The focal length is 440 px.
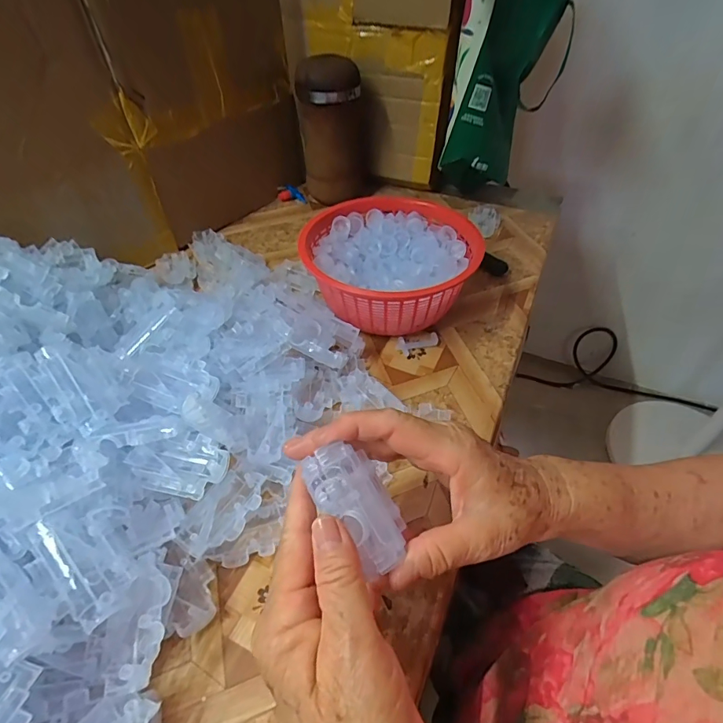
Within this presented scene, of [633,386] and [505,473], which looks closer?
[505,473]

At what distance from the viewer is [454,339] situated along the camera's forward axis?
47.8cm

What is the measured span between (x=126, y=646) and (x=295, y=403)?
0.19 m

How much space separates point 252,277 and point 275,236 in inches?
7.36

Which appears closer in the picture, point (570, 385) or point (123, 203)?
point (123, 203)

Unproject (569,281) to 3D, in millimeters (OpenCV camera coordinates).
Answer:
(612, -233, 1301)

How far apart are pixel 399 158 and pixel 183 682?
0.73 m

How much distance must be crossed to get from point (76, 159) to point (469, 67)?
493 mm

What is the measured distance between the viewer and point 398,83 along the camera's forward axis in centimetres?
69.8

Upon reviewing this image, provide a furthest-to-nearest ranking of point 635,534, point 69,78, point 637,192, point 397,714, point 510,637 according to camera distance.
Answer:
point 637,192 > point 69,78 > point 510,637 > point 635,534 > point 397,714

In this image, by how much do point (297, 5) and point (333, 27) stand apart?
56 mm

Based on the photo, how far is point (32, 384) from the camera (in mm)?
310

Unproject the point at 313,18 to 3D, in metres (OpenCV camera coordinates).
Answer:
(-0.069, -0.503, 0.675)

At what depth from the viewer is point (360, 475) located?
236 mm

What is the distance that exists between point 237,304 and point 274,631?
1.079 feet

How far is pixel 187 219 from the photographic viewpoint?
0.61 metres

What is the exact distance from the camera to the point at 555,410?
1375mm

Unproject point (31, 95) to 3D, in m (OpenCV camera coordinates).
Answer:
(-0.307, -0.248, 0.432)

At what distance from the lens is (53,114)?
450 millimetres

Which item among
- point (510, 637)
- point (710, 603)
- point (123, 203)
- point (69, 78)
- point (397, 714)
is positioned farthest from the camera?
point (123, 203)

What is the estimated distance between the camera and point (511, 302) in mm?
526

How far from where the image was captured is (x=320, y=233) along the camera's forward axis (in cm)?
51.3
